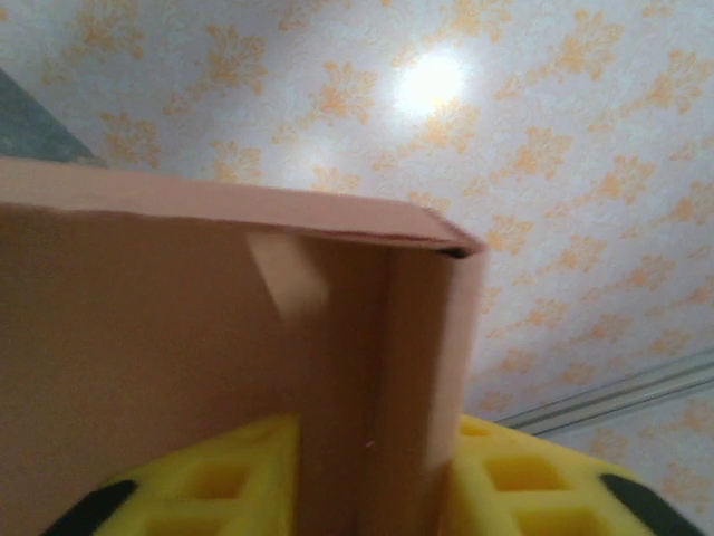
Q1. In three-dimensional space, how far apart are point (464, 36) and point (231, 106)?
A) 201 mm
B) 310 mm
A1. A) 201 mm

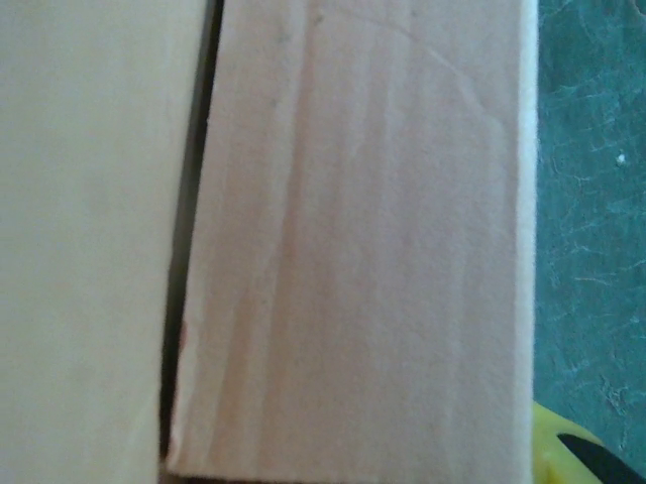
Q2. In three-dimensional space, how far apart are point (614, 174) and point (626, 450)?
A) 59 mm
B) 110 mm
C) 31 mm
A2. B) 110 mm

